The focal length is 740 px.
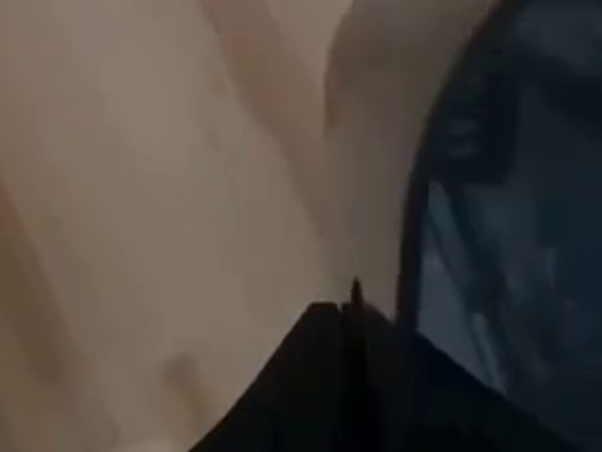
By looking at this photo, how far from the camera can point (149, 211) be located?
27.8cm

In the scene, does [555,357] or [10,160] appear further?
[10,160]

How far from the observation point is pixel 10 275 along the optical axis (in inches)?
11.70

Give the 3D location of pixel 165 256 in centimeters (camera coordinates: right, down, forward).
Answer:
(-5.1, 1.1, 27.7)

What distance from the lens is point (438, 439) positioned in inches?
2.68

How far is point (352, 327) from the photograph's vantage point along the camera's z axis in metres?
0.096

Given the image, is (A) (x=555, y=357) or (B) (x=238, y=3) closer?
(A) (x=555, y=357)

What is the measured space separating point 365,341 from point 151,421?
21.3 centimetres

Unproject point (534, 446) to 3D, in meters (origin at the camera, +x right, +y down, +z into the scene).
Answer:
(0.021, 0.020, 0.066)

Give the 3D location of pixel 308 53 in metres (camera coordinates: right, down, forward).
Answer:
(0.003, -0.060, 0.257)

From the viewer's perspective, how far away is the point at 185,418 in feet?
0.926

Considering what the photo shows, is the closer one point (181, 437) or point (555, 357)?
point (555, 357)

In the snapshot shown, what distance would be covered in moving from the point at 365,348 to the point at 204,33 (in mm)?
204

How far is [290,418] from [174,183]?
0.698 ft

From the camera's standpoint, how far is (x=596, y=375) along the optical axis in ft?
0.587

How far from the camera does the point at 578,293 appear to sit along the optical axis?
0.180 m

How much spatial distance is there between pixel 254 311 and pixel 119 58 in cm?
11.1

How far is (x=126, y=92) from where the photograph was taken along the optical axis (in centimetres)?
28.3

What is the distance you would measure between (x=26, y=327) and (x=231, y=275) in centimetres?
9.0

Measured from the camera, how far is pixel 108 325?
11.22 inches
